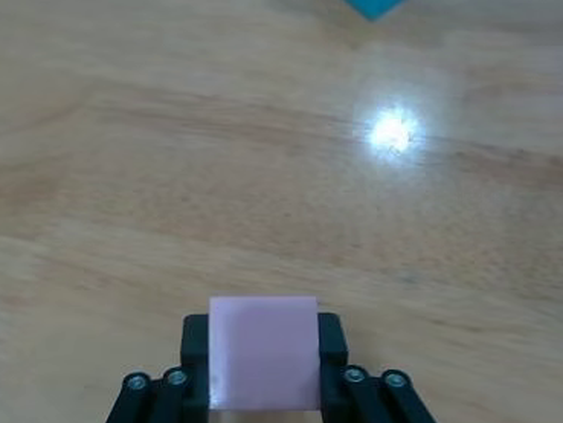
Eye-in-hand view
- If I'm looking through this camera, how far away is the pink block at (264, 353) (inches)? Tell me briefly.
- Along the camera's viewing axis, the pink block at (264, 353) is 6.5in out.
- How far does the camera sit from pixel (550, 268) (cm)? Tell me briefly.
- In this image, the depth of pixel (550, 268) is roughly 22.6cm.
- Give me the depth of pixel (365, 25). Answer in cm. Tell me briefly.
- The estimated depth of pixel (365, 25) from the camera is 26.5cm.
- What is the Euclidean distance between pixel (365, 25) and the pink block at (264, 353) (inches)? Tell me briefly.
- Going straight from pixel (365, 25) to the pink block at (264, 353) covers 6.4in.
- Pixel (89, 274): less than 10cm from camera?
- No
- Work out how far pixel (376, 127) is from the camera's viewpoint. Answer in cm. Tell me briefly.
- The depth of pixel (376, 127) is 24.5cm.
